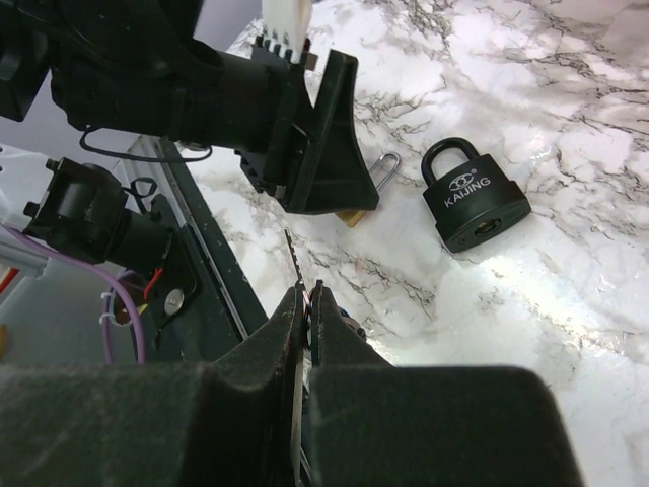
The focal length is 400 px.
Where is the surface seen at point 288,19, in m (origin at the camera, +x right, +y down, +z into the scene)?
(-0.022, -0.127, 0.222)

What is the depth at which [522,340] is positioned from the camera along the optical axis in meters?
0.232

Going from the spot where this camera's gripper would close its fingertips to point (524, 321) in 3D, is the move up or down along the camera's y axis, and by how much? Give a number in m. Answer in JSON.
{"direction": "down", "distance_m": 0.025}

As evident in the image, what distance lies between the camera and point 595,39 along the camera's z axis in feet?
0.919

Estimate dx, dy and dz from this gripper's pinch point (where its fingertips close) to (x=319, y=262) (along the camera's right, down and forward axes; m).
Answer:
(0.000, -0.005, 0.194)

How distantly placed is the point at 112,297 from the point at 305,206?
37.3 centimetres

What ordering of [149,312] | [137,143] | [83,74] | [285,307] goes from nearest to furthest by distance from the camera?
[285,307], [83,74], [149,312], [137,143]

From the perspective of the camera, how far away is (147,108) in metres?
0.209

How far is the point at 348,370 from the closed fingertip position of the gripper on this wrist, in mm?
116

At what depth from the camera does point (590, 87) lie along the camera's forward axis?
0.269 metres

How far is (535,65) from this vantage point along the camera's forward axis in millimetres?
299

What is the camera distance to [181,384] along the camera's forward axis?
33 millimetres

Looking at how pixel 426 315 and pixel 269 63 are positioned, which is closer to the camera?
pixel 269 63

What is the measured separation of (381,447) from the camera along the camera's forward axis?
3.0cm

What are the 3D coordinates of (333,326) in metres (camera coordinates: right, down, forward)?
(0.002, 0.021, 0.104)

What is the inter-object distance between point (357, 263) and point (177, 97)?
0.177 meters

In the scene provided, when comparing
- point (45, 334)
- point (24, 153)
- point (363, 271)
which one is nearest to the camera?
point (363, 271)

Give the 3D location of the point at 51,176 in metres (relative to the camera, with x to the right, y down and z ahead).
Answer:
(-0.251, -0.063, 0.359)

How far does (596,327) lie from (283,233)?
258mm

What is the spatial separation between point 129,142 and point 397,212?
54.8cm

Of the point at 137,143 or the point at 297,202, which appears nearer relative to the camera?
the point at 297,202

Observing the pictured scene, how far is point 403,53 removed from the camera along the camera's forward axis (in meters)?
0.387

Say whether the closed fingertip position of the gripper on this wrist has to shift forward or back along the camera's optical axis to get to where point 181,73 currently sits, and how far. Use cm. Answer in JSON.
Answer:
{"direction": "forward", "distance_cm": 5.4}

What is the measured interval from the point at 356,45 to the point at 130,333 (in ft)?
1.358

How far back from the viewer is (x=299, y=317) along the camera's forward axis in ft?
0.366

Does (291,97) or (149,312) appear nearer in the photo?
(291,97)

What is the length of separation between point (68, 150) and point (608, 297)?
0.725m
